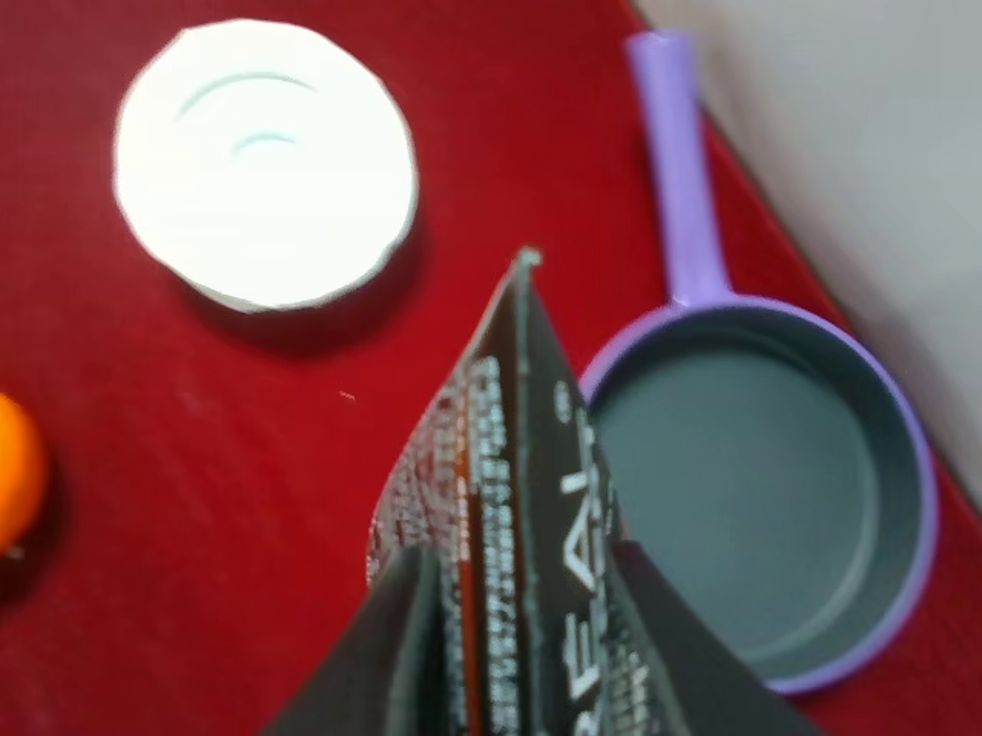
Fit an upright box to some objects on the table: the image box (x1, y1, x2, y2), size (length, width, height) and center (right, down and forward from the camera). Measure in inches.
white bowl: [114, 20, 417, 311]; [4.2, 4.0, 1.5]; [-3.3, -2.9, 14.2] in

